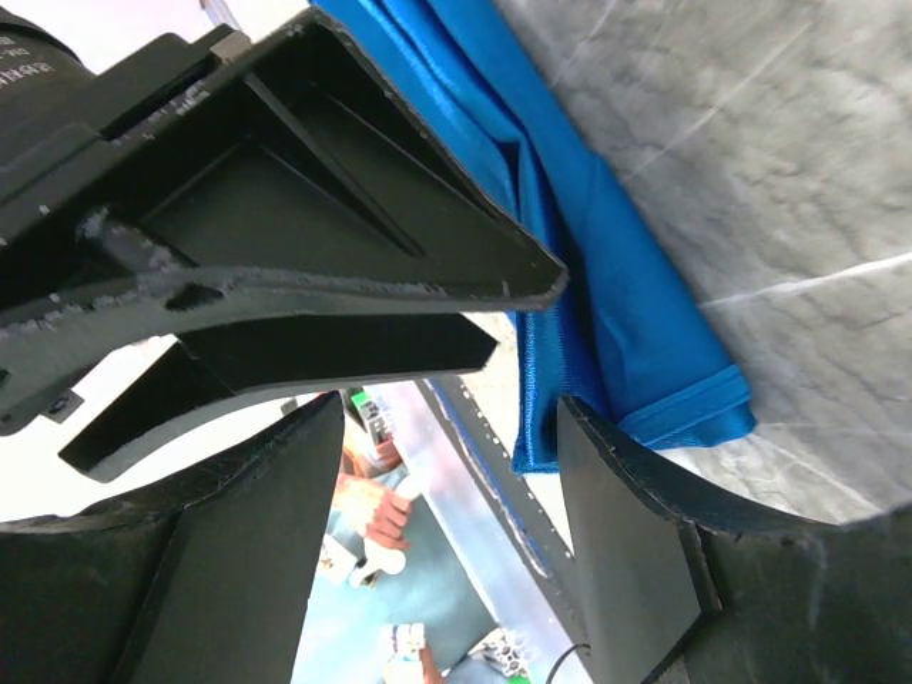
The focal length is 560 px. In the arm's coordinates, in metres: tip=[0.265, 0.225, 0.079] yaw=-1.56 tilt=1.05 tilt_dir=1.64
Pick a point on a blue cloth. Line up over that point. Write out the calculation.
Blue cloth: pixel (641, 356)
Going straight down, the gripper lands at: (537, 363)
Offset right in the image ≈ 0.018 m
Offset up in the image ≈ 0.013 m
Image right, in the arm's axes = (cos(yaw), sin(yaw)) = (cos(-1.56), sin(-1.56)) = (0.011, -1.000)
Image up, in the arm's axes = (-sin(yaw), cos(yaw)) = (1.000, 0.011)
Move = offset right · image right + offset up · image up = 0.018 · (0.011, -1.000) + 0.013 · (1.000, 0.011) = (0.013, -0.018) m
New position = tip + move = (0.265, 0.225) + (0.013, -0.018) = (0.278, 0.207) m
Length of the move = √(0.013² + (-0.018)²) = 0.022 m
Lined up before the move (within 0.02 m)? 0.022 ≥ 0.02, so no
